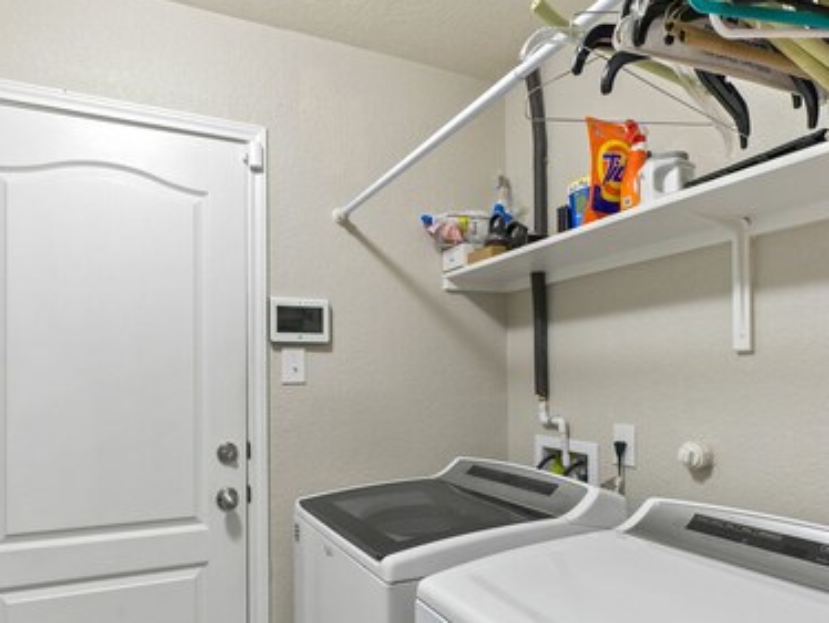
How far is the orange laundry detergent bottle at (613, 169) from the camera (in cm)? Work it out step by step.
Endpoints: (593, 117), (592, 222)
Physical size ≈ 29.1 cm
Size in pixels = sqrt((593 - 592)^2 + (222 - 117)^2) = 105 px
Focal length ≈ 550 px
Depth = focal length * physical size / size in pixels = 550 * 29.1 / 105 = 152.4 cm
